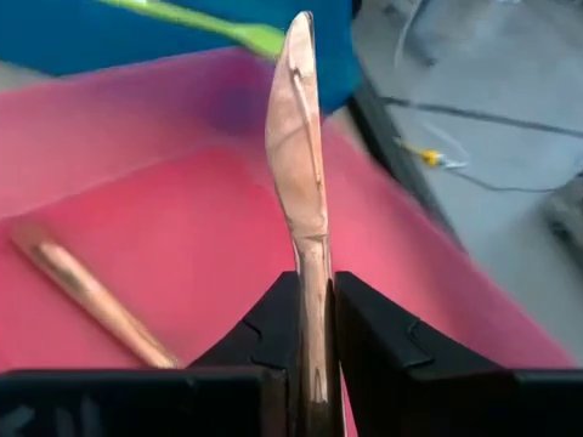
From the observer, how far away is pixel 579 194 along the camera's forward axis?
193.3 cm

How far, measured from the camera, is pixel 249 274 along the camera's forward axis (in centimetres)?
21.9

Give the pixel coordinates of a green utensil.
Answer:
(190,18)

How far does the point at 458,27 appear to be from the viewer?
10.771ft

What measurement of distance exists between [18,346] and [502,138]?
2.660 m

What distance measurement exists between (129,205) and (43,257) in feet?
0.168

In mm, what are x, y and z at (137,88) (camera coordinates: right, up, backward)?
(-75, 64, -189)

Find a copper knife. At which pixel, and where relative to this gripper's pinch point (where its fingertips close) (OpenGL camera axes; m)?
(296, 134), offset (-0.005, 0.040, 0.010)

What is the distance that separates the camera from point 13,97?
145 mm

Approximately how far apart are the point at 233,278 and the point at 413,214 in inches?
3.97

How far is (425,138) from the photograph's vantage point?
205.8 cm

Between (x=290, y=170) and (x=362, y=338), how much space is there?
0.044 meters

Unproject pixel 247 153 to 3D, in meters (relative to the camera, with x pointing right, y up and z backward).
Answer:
(-0.029, 0.043, -0.257)

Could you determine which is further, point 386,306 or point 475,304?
point 475,304

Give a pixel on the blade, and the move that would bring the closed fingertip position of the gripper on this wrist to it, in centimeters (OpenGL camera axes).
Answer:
(310, 270), offset (-0.2, 0.6, 1.3)

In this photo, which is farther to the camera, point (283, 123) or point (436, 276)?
point (436, 276)

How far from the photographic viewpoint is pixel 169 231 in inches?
8.48

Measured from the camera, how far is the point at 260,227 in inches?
9.46

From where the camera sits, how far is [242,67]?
0.221 metres
